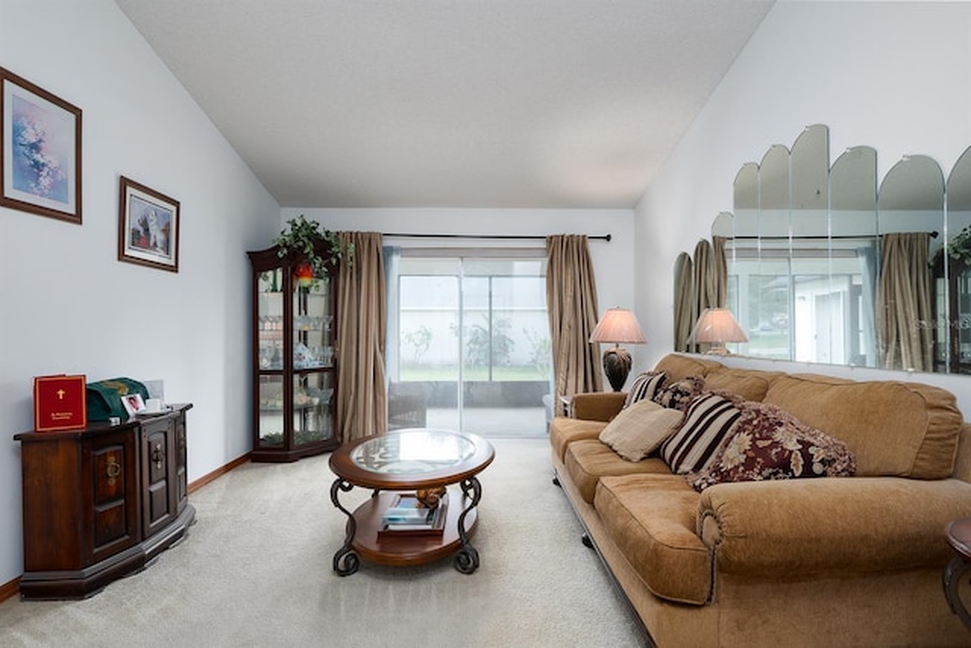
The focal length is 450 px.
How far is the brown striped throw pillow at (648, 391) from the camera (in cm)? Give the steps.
Endpoints: (623, 407), (666, 373)
Real span ~ 34.4 cm
Span in the image = sqrt((666 - 623)**2 + (407 - 373)**2) = 55 px
Distance = focal length * real span / span in the image = 450 * 34.4 / 55 = 281.5 cm
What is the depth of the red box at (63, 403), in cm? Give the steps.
Endpoints: (60, 374), (60, 430)
Real span ~ 24.7 cm
Span in the image = 430 - 374 = 56 px
Distance = focal length * real span / span in the image = 450 * 24.7 / 56 = 198.5 cm
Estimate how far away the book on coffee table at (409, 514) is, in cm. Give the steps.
Endpoints: (382, 517), (446, 517)
Real span ~ 31.9 cm
Span in the image = 446 - 382 = 64 px
Distance = focal length * real span / span in the image = 450 * 31.9 / 64 = 224.3 cm
